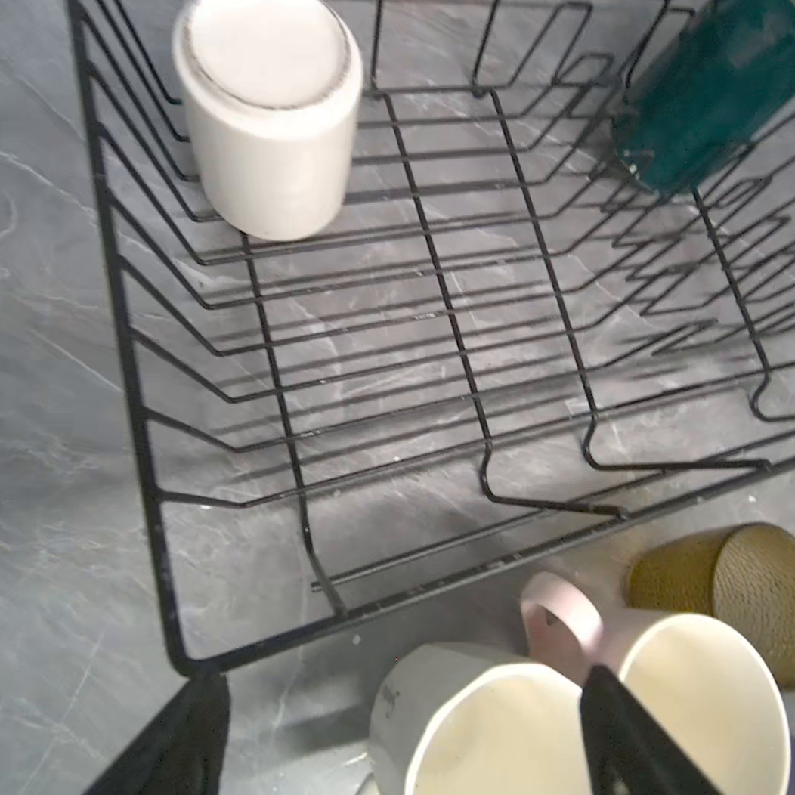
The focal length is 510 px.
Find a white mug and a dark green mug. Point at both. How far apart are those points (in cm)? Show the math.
White mug: pixel (696, 674), depth: about 22.9 cm
Dark green mug: pixel (762, 38), depth: about 28.2 cm
Offset across the image: about 31.3 cm
Depth offset = 28.2 - 22.9 = 5.3 cm
Distance = sqrt(offset across the image^2 + depth offset^2) = sqrt(31.3^2 + 5.3^2) = 31.7 cm
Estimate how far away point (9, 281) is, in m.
0.272
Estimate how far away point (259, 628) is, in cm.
25.9
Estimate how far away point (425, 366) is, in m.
0.313
